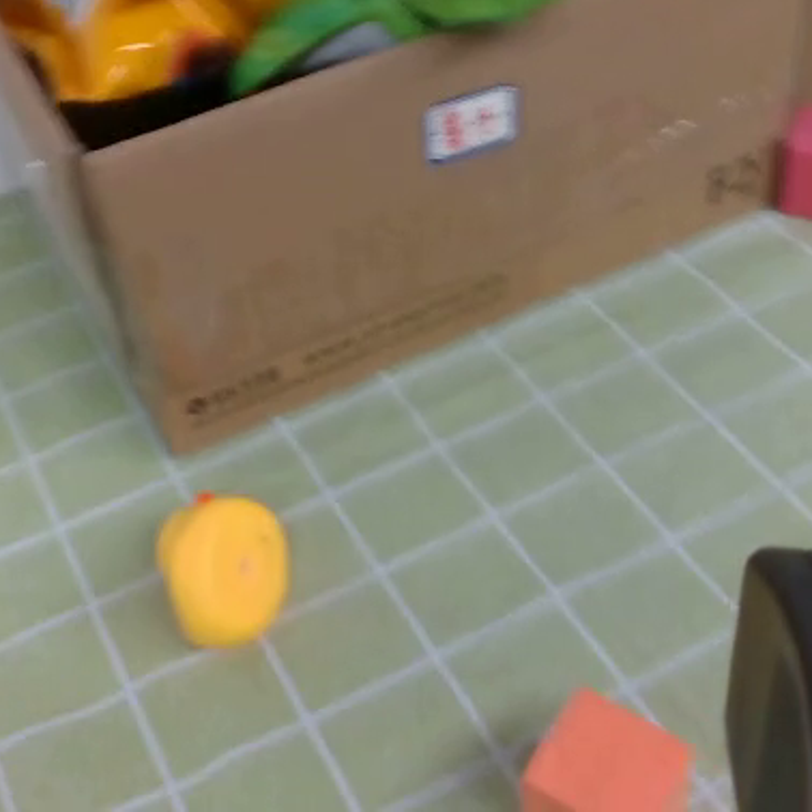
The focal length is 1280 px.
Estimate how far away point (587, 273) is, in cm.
55.4
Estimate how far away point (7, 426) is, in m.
0.533
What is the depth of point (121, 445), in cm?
51.9
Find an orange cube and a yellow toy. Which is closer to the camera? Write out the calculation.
Orange cube: at (604, 759), depth ≈ 37.3 cm
Yellow toy: at (224, 570), depth ≈ 43.5 cm
Compare the depths: 37.3 < 43.5
Closer: orange cube
